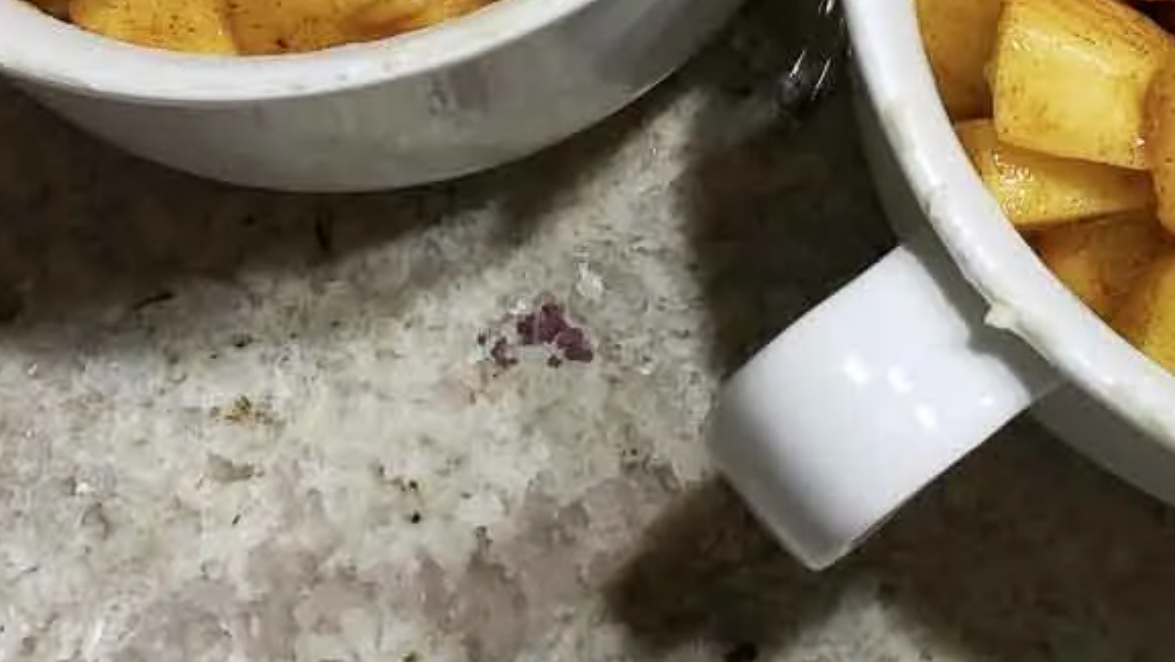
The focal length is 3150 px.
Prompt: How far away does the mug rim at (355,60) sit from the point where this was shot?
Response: Around 11.0 inches.

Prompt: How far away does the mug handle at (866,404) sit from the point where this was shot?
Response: Around 10.3 inches.

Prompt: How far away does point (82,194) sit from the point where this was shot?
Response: Around 13.4 inches.

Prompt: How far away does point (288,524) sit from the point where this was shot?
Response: Around 12.8 inches.

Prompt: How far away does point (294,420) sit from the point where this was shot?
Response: Around 13.0 inches.

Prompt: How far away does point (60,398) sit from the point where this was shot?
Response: Around 13.0 inches.

